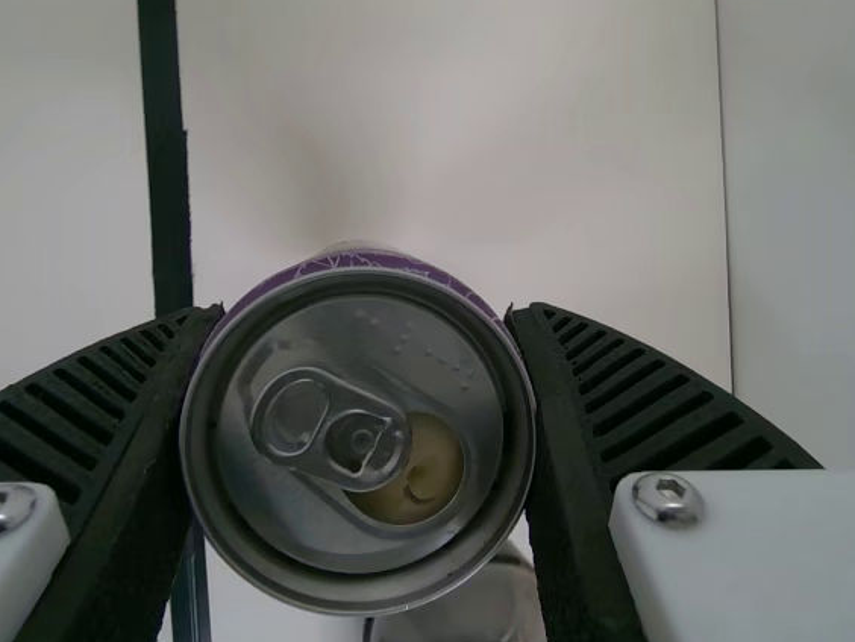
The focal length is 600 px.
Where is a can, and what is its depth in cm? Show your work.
Pixel: (358, 431)
Edge pixels: (194, 511), (520, 358)
Size in the image = √((520 − 194)² + (511 − 358)²) = 360 px
Physical size ≈ 5.6 cm
Depth = focal length × physical size / size in the image = 600 × 5.6 / 360 = 9.3 cm
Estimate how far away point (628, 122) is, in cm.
33.8
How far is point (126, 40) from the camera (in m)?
0.291
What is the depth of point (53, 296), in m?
0.285
